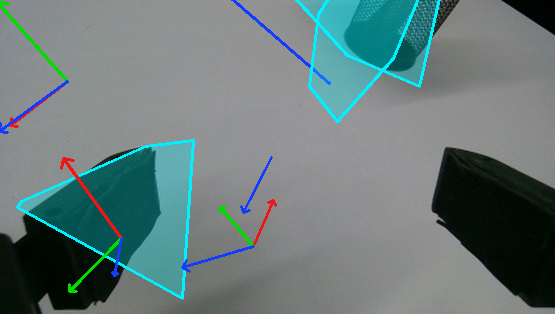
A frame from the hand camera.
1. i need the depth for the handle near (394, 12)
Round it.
25 centimetres
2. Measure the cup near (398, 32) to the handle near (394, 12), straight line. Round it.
2 centimetres
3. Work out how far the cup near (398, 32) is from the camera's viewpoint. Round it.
26 centimetres
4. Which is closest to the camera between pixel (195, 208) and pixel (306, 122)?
Pixel (195, 208)
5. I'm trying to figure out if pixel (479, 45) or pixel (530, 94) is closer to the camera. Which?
Pixel (530, 94)
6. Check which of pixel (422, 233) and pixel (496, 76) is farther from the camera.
Pixel (496, 76)
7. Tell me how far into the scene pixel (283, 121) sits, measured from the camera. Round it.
21 centimetres
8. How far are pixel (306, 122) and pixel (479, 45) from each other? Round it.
33 centimetres
